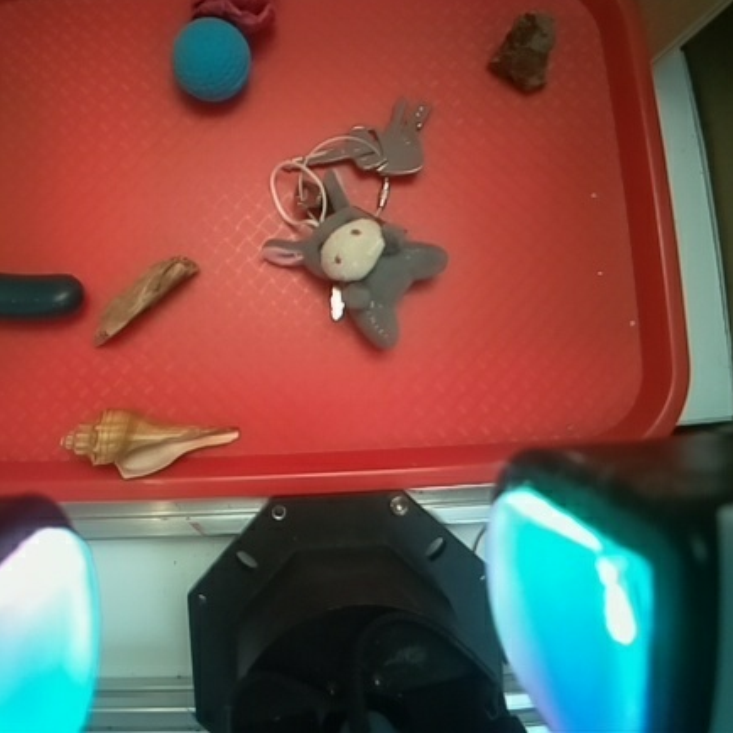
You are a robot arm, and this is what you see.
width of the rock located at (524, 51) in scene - 3 cm
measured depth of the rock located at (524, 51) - 29 cm
